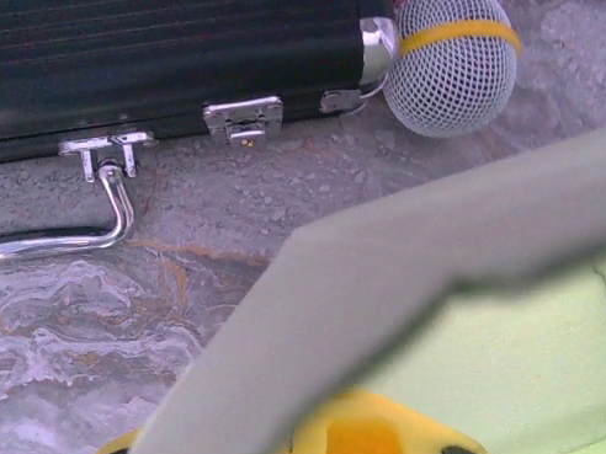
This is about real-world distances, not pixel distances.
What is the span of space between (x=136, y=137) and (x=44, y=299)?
8.2 cm

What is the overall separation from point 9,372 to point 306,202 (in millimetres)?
141

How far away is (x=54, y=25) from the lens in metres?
0.139

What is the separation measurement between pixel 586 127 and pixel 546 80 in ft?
0.091

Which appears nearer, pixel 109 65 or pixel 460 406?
pixel 109 65

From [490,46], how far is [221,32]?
0.091 metres

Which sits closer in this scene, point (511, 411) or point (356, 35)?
point (356, 35)

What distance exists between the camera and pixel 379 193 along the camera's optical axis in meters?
0.209

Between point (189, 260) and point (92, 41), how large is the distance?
0.094m

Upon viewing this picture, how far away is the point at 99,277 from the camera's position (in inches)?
7.77

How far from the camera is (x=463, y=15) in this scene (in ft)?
0.541

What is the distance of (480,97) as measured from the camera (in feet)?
0.566

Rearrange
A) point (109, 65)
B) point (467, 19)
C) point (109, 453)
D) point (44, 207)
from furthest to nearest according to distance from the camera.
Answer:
point (44, 207), point (467, 19), point (109, 65), point (109, 453)

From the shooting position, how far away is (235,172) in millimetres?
205

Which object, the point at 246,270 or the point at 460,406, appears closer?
the point at 460,406

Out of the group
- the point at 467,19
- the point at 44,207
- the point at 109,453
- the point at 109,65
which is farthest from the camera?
the point at 44,207

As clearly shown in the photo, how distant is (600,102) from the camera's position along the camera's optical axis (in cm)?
22.1

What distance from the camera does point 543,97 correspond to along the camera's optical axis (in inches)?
8.61

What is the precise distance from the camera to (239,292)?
203mm

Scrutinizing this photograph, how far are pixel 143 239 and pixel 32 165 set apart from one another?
0.186ft

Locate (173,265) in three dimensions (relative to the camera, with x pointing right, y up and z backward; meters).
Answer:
(-0.054, -0.016, -0.200)

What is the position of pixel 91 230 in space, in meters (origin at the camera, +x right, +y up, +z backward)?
(-0.085, -0.002, -0.190)

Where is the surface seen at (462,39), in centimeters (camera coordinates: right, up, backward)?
(5.4, 6.3, -16.4)
